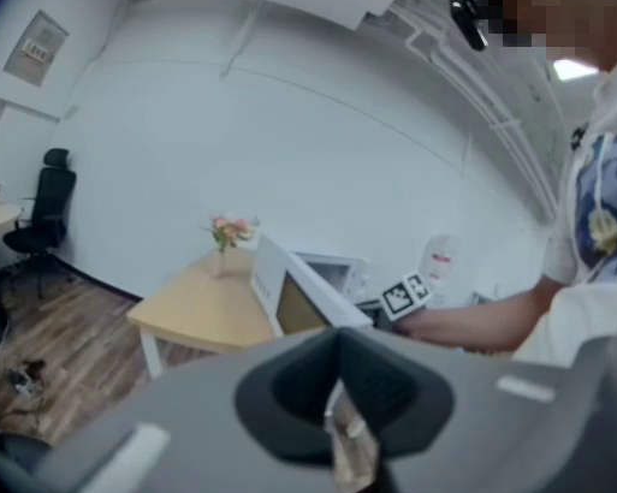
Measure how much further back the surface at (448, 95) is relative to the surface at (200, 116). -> 0.22 meters
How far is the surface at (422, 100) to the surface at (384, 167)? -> 1.00 meters
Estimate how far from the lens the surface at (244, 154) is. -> 1.27 meters
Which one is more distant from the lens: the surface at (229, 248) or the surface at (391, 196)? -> the surface at (391, 196)
